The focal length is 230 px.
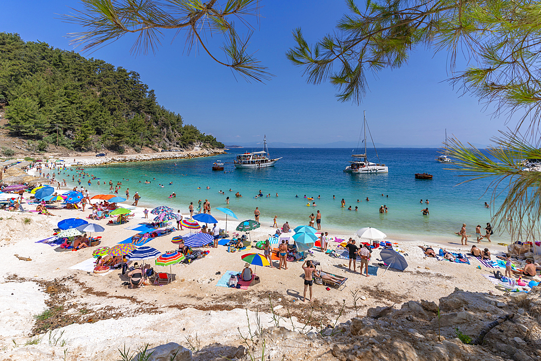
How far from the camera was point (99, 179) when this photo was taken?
35.2 m

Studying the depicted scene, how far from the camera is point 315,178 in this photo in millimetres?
46406

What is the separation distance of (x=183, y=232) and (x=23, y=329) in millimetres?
8639

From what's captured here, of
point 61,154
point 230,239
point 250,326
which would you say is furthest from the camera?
point 61,154

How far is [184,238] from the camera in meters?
12.0

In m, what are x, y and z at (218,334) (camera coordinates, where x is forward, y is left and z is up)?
(4.92, 1.12, -3.30)

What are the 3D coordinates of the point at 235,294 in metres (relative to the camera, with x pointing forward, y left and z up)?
(7.58, 1.17, -3.75)

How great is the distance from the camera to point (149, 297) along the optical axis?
7312 mm

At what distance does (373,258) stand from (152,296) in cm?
925

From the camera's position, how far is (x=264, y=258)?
8.97 m

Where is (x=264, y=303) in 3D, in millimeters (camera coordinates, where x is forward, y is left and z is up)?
(7031, 174, -3780)

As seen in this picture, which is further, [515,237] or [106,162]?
[106,162]

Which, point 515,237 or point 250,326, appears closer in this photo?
point 515,237

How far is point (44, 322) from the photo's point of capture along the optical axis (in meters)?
5.46

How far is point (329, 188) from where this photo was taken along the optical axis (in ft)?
116

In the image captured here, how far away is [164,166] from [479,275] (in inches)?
2496

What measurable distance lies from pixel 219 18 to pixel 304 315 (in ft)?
22.5

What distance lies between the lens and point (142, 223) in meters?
15.2

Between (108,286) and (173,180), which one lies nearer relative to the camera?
(108,286)

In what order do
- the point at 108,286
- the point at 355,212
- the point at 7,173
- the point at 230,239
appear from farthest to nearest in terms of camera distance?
the point at 7,173, the point at 355,212, the point at 230,239, the point at 108,286

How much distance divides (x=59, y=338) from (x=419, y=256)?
13106 mm

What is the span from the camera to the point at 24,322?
5.23 meters

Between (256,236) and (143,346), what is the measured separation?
31.6ft
